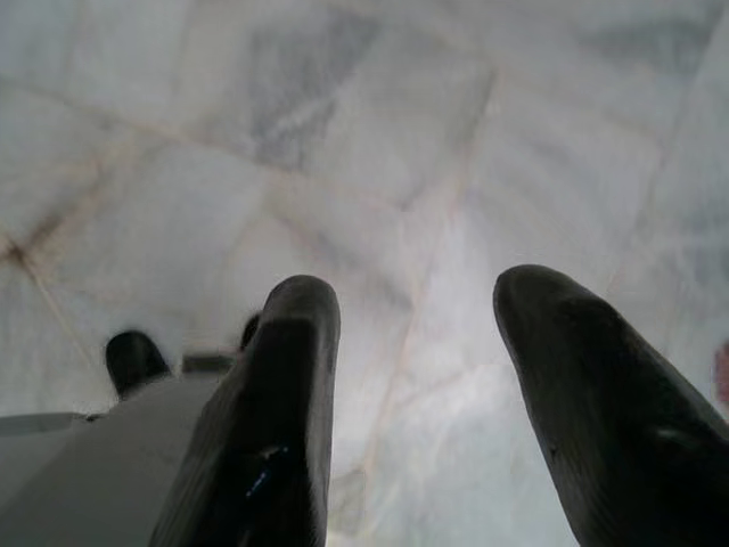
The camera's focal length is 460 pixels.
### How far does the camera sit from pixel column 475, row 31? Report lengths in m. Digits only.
0.650

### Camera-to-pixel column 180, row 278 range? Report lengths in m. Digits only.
0.619

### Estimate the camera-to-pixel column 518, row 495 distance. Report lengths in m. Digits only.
0.654

